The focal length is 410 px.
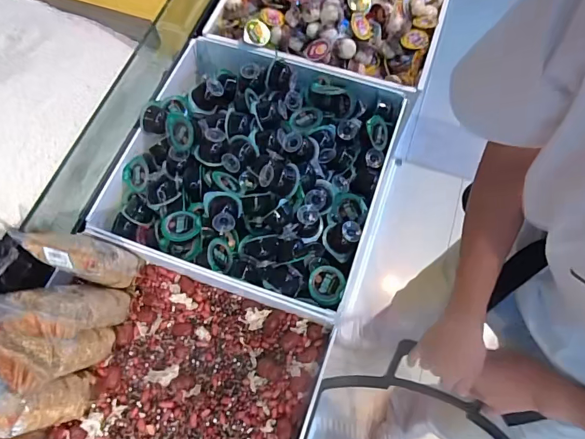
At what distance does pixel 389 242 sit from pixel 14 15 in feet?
5.379

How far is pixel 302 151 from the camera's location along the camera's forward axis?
643 millimetres

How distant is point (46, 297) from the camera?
0.484 metres

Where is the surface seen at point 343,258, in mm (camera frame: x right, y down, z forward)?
(78, 61, 637)

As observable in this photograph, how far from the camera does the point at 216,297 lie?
2.042ft

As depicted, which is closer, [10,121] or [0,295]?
[0,295]

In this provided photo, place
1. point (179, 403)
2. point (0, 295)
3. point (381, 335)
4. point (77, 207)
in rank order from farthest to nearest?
point (381, 335) > point (77, 207) > point (179, 403) > point (0, 295)

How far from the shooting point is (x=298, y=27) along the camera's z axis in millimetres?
750

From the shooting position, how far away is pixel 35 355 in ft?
1.515

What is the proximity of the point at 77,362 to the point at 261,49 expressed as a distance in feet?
1.882

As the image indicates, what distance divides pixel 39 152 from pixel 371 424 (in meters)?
1.111

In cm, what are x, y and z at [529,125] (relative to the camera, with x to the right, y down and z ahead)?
(19.8, -7.8, 35.4)

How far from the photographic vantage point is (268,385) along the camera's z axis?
0.553m

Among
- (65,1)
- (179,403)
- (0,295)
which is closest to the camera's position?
(0,295)

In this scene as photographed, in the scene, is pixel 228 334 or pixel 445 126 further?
pixel 445 126

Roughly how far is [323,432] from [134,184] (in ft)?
3.120

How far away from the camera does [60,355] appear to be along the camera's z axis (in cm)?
47.8

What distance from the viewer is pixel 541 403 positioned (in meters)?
0.502

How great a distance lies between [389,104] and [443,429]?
0.672 metres

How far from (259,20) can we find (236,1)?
84 millimetres

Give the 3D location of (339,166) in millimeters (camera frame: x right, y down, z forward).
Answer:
(79, -88, 697)

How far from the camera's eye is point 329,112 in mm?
703

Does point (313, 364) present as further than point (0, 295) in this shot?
Yes
